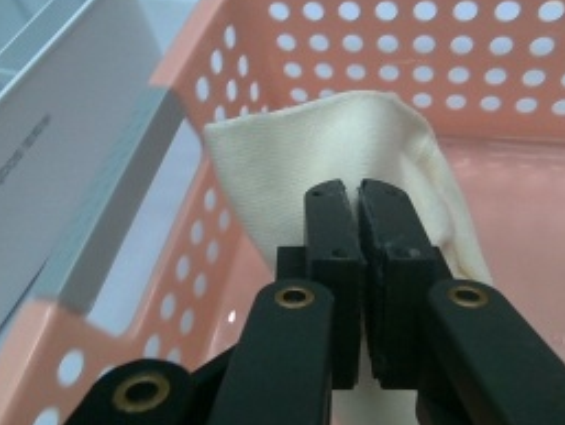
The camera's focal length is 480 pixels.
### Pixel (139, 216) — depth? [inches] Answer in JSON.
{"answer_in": 9.8}

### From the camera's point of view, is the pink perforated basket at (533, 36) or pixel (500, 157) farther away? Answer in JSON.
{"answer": "pixel (500, 157)"}

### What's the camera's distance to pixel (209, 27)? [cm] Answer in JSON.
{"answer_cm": 18.5}

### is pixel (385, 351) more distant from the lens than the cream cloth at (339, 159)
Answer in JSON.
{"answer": false}

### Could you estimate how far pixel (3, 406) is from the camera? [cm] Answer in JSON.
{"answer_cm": 11.9}

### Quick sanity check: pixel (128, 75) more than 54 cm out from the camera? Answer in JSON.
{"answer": false}

